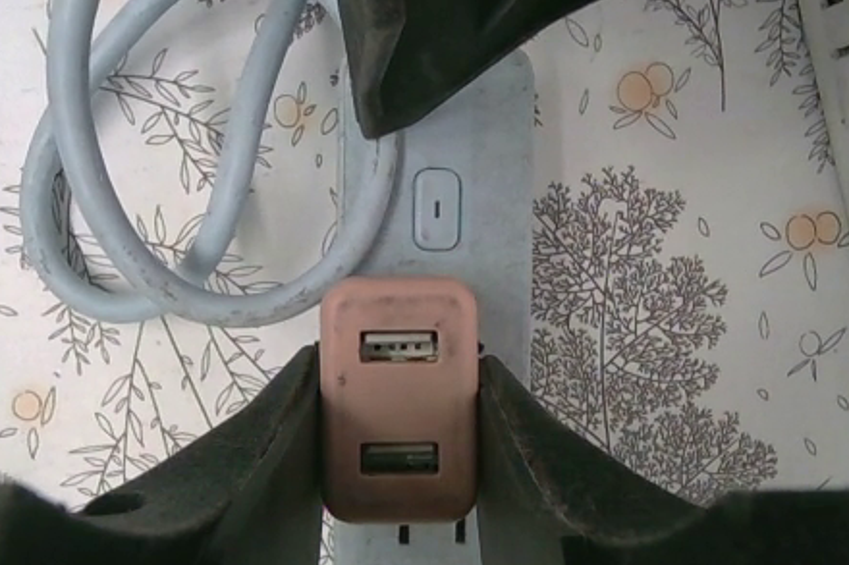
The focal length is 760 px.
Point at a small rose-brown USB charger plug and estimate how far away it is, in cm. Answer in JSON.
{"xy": [400, 346], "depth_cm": 12.4}
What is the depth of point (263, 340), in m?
0.196
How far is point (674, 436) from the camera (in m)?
0.210
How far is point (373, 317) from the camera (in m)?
0.123
